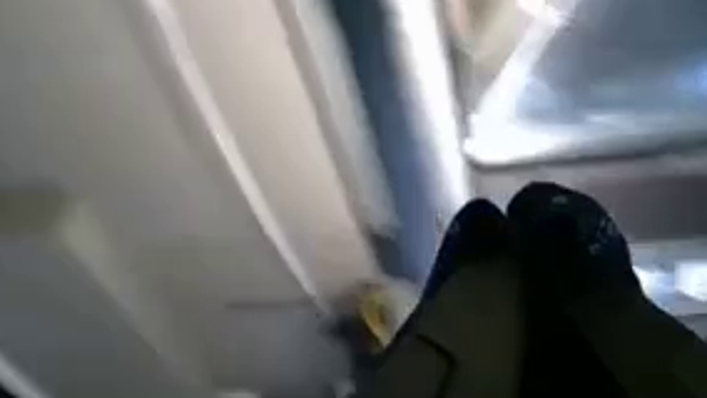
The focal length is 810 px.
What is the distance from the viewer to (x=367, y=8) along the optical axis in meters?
0.97

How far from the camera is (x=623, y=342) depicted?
0.07m

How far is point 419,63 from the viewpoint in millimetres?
1050

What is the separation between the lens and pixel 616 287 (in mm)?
85

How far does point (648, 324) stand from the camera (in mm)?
75

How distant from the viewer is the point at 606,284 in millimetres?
86

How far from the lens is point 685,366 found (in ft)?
0.22
